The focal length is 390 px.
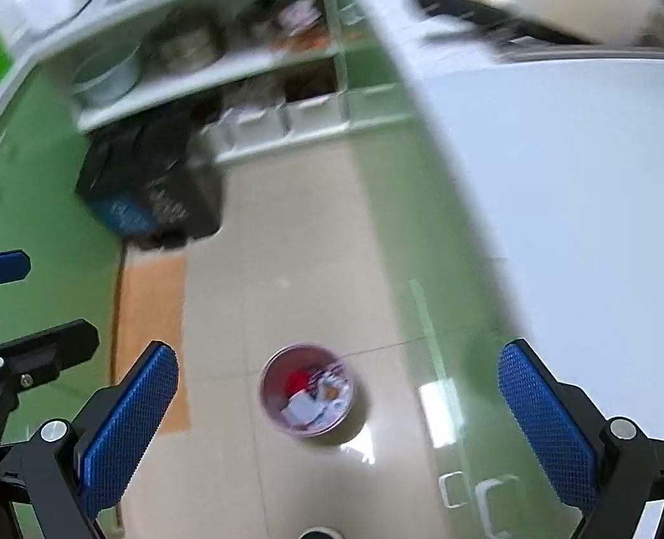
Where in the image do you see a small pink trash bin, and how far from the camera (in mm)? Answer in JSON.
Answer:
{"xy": [311, 397], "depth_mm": 943}

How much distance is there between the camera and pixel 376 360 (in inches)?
40.16

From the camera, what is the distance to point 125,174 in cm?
100.4

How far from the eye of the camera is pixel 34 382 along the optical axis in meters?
0.107

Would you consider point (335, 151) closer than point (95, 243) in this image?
No

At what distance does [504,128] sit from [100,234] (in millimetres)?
1300

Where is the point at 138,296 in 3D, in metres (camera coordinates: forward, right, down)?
(1.231, -0.664, 0.102)

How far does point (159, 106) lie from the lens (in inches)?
45.41

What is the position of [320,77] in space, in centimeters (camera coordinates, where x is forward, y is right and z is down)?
(130.6, -4.3, -69.8)

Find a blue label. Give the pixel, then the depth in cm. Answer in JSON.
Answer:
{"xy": [124, 215], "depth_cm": 113.0}

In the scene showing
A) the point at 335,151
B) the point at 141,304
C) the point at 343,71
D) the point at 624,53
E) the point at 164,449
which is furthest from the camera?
the point at 335,151

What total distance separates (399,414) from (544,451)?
928 millimetres

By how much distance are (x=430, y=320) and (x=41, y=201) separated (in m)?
1.046

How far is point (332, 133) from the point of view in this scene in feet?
4.457

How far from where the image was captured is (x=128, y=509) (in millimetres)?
882

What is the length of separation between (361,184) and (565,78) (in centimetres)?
104.7

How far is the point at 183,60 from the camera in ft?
3.521

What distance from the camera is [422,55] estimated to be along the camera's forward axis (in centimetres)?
31.7

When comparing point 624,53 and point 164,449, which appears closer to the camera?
point 624,53
